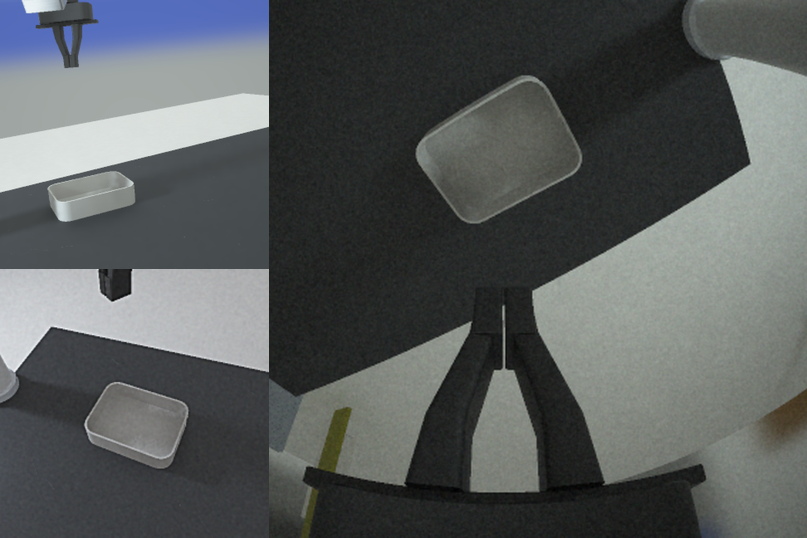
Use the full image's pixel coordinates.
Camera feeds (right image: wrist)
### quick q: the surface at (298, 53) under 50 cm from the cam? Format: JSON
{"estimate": true}

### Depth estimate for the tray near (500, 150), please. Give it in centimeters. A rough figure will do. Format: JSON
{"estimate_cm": 38}

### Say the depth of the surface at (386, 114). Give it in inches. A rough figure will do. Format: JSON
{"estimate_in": 13}

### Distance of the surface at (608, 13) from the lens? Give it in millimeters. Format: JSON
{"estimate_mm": 287}

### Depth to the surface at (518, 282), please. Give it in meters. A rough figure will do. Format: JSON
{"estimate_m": 0.51}

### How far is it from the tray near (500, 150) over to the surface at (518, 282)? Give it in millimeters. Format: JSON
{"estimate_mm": 211}

